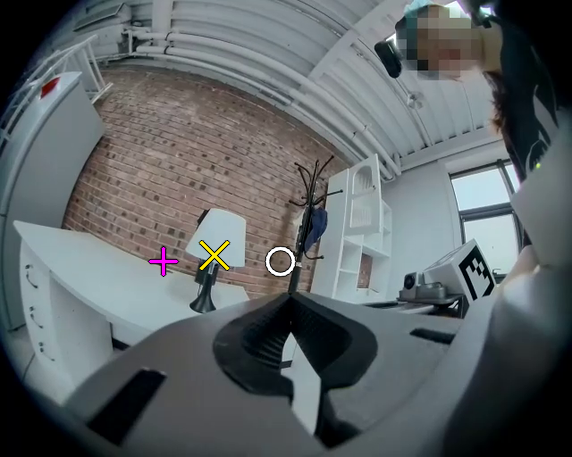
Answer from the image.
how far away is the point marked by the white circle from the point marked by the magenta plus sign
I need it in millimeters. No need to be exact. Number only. 830
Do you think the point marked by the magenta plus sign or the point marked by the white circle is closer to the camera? point marked by the magenta plus sign
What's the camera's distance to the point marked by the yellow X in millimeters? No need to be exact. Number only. 365
